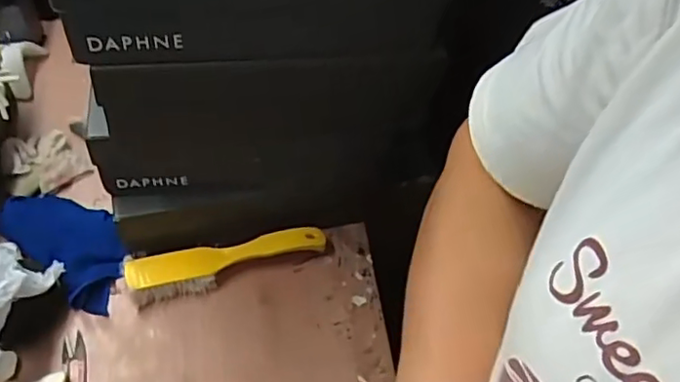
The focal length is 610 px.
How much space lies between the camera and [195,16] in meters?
0.46

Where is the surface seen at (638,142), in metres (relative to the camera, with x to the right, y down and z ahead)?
(0.117, -0.019, 0.257)

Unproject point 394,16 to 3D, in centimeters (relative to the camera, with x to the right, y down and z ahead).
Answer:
(4.0, -13.4, 48.8)

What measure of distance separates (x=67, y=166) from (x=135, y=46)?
32.9 cm

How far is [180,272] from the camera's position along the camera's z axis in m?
0.65

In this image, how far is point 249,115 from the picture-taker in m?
0.55

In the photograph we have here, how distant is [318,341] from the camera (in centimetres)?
65.4

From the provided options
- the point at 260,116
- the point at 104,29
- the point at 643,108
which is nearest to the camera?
the point at 643,108

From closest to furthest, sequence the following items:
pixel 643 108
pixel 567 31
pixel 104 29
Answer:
1. pixel 643 108
2. pixel 567 31
3. pixel 104 29

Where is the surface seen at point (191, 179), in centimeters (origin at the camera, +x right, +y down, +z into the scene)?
(-15.5, -1.2, 62.3)

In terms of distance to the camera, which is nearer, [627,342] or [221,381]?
[627,342]

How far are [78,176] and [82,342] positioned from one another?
218 millimetres

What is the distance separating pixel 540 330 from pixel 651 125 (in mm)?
95

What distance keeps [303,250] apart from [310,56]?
0.26 meters

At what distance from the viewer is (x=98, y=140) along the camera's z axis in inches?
21.84

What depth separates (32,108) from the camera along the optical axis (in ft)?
2.64

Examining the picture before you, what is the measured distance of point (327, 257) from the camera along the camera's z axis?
0.72m

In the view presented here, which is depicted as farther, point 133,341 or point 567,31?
point 133,341

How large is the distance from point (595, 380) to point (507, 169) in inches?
5.30

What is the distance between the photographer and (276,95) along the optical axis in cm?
53.4

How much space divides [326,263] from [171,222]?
7.38 inches

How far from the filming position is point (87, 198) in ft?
2.38

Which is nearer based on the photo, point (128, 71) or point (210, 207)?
point (128, 71)
